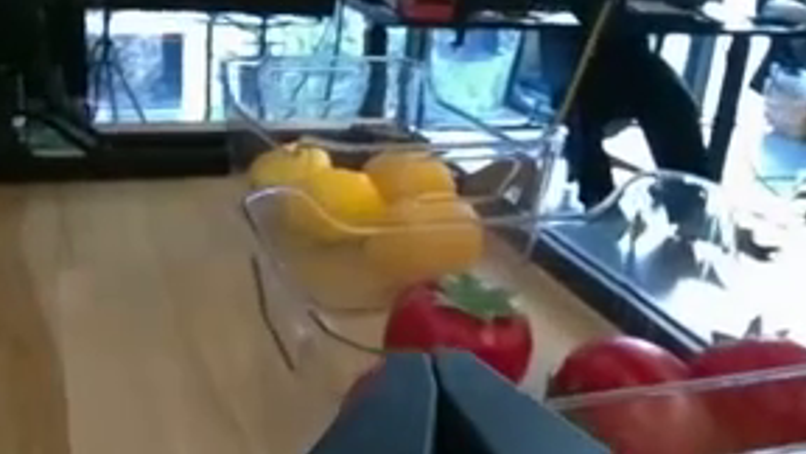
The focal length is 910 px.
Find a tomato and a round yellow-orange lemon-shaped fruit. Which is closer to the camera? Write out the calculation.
Tomato: at (457, 312), depth ~ 40.7 cm
Round yellow-orange lemon-shaped fruit: at (426, 245), depth ~ 56.3 cm
Comparison: 40.7 < 56.3
Closer to the camera: tomato
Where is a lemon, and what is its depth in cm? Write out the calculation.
Position in the image: (337, 205)
Edge pixels: (286, 205), (382, 205)
Size in pixels = 382 - 286 = 96 px
True size ~ 6.1 cm
Distance = focal length * true size / size in pixels = 910 * 6.1 / 96 = 57.8 cm
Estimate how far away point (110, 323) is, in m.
0.511
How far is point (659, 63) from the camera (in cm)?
284.3
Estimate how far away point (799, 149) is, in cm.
475.7
